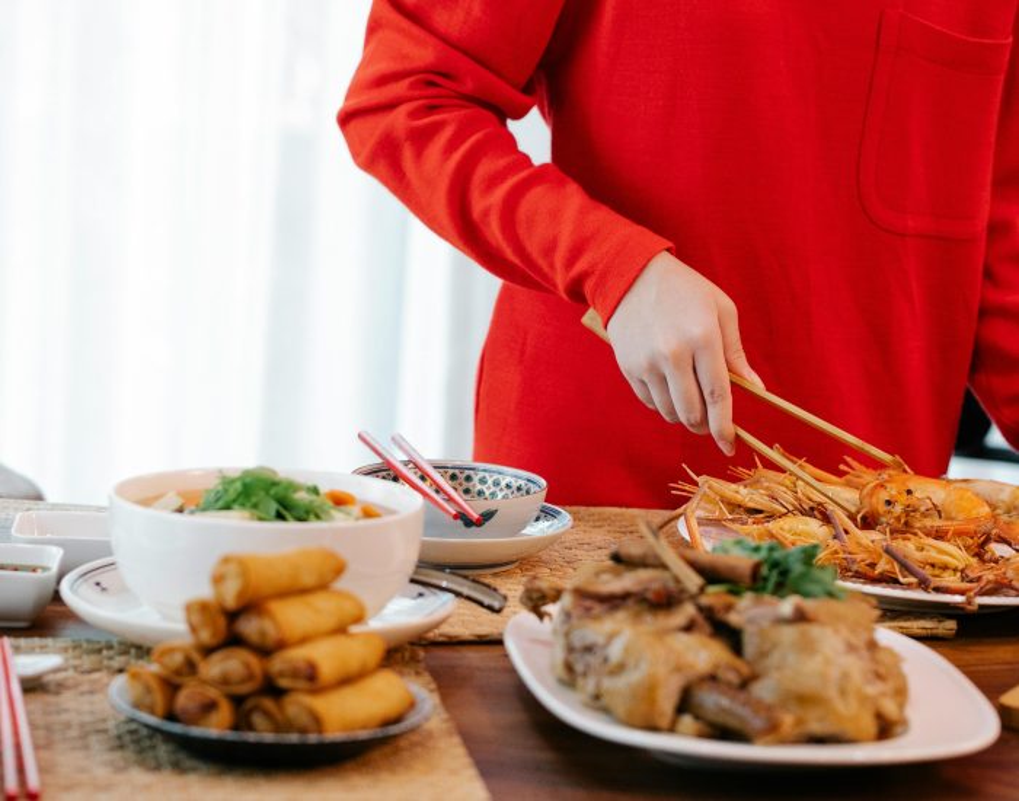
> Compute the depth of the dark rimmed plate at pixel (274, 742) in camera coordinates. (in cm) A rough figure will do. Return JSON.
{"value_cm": 107}
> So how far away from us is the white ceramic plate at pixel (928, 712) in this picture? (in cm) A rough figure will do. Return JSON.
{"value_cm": 119}
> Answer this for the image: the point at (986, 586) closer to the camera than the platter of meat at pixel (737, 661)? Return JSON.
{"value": false}
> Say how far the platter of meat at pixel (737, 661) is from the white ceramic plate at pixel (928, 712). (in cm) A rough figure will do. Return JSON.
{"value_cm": 14}
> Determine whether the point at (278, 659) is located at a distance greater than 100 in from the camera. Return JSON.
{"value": false}
